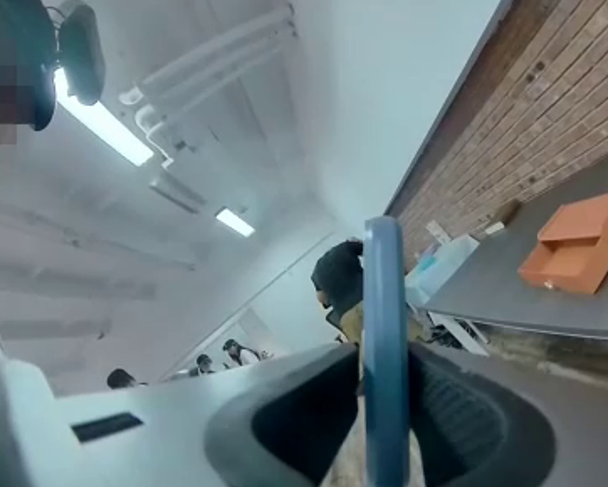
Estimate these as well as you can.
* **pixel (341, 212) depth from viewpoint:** 4.35 m
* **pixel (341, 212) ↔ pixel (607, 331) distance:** 4.21 m
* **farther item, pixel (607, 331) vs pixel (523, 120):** pixel (523, 120)
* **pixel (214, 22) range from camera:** 1.62 m
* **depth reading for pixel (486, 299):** 0.66 m
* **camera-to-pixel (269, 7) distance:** 1.62 m
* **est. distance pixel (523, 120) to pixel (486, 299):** 0.80 m
